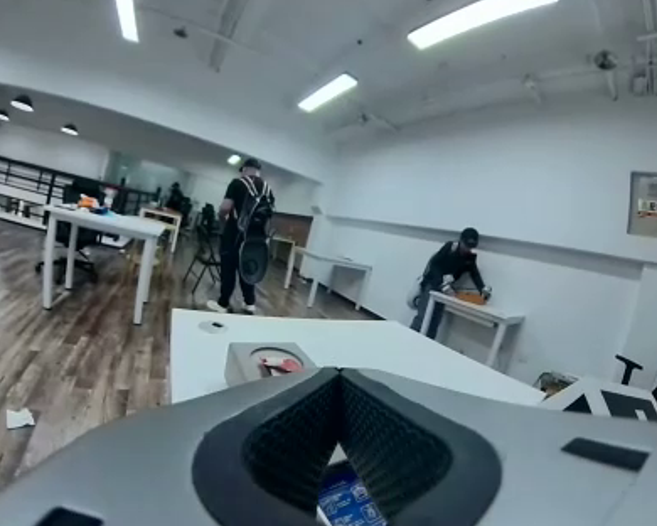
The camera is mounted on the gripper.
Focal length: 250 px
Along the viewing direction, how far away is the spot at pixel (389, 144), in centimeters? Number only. 375.7
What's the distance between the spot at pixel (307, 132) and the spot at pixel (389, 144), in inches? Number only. 66.8
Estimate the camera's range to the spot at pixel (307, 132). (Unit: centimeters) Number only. 451.1
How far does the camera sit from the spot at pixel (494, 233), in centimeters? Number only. 238.1
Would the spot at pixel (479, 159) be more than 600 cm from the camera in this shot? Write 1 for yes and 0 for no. 0
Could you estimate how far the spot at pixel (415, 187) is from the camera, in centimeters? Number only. 330.7
